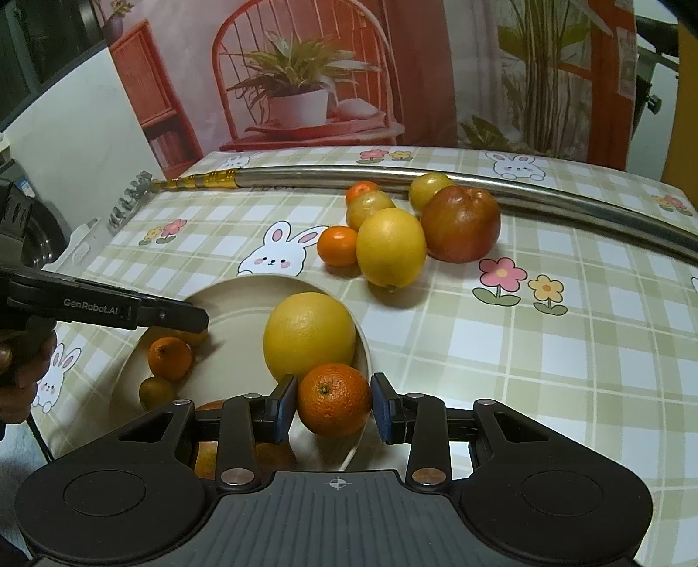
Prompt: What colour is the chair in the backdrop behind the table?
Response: Orange-red

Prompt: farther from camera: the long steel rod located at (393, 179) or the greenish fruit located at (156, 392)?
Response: The long steel rod is the farther one.

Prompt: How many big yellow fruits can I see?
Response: Two

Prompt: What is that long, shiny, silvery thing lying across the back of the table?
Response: A metal rod

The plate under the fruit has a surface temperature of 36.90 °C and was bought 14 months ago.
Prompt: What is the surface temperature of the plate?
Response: The plate's surface temperature is 36.90 °C.

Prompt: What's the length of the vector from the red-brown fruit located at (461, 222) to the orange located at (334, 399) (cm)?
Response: Around 18.1 centimeters.

